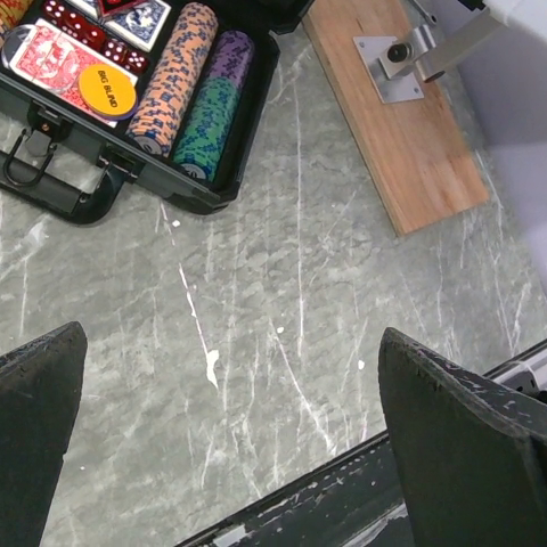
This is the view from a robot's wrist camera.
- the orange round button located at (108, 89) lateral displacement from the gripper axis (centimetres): 11.7 left
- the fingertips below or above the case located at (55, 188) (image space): below
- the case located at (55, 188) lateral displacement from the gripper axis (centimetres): 14.7 left
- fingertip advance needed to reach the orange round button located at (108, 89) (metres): 0.300
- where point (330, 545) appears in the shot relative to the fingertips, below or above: below
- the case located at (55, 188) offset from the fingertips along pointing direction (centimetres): 20.9
